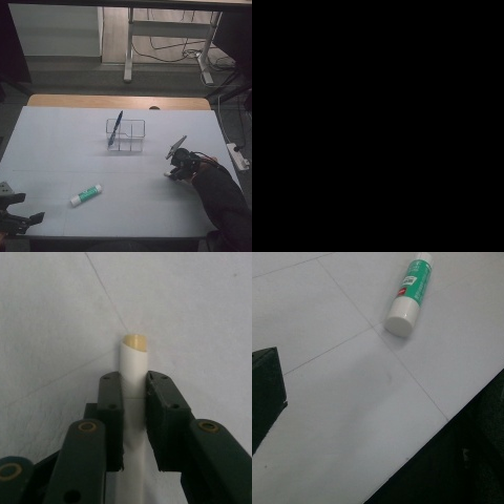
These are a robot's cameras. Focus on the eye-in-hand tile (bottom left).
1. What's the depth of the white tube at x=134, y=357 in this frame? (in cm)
roughly 9 centimeters
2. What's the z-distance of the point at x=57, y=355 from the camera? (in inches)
roughly 4 inches
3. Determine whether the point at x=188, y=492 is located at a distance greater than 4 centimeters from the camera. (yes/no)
yes
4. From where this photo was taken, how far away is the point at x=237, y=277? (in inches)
roughly 5 inches
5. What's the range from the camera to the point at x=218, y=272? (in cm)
roughly 11 centimeters
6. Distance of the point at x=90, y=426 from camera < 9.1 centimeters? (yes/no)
yes
